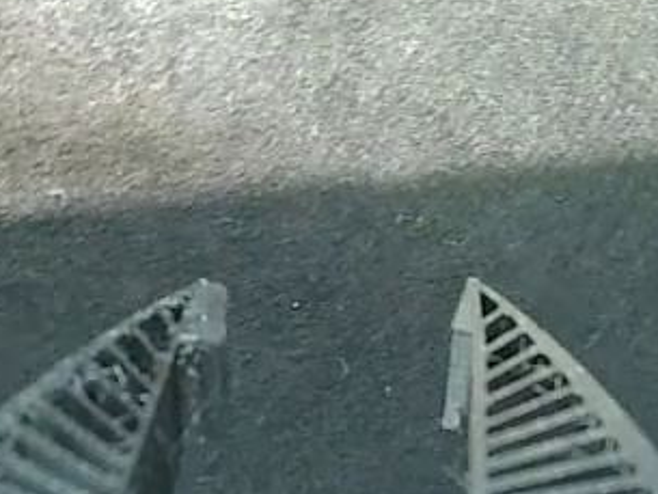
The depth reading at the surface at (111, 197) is 10.2 in.
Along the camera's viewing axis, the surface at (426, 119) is 10.6 in out.
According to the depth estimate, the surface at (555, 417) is 4.4 in from the camera.
